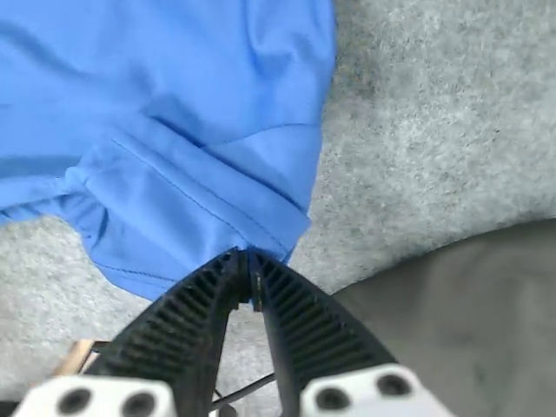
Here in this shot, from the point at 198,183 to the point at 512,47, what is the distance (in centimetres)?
15.5

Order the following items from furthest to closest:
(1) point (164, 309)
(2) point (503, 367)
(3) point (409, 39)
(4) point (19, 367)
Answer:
(4) point (19, 367) → (2) point (503, 367) → (3) point (409, 39) → (1) point (164, 309)

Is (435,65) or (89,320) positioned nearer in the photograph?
(435,65)

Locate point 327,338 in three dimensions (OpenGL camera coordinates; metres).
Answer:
(0.013, -0.032, -0.092)

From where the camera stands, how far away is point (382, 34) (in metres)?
0.178

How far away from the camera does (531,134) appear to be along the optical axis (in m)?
0.195

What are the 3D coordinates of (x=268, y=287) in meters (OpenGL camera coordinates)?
(-0.001, -0.024, -0.114)

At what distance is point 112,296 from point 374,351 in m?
0.208

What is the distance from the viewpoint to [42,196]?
215 mm

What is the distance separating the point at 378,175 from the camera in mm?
212

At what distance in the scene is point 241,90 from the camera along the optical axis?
182 mm

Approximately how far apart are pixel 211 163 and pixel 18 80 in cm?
10.4

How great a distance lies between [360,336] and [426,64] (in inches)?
5.55

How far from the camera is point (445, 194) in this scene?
214 millimetres

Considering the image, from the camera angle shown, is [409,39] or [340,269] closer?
[409,39]

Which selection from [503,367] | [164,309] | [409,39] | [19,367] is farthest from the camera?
[19,367]

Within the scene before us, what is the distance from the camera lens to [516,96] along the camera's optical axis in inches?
7.36

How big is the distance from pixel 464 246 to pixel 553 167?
0.059m

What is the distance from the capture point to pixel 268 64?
0.571 ft

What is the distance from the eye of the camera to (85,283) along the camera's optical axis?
249 mm

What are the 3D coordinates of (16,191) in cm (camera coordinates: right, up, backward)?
(-13.9, 0.6, -21.4)

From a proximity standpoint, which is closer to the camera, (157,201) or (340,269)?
(157,201)

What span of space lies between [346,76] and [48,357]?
27.4 cm
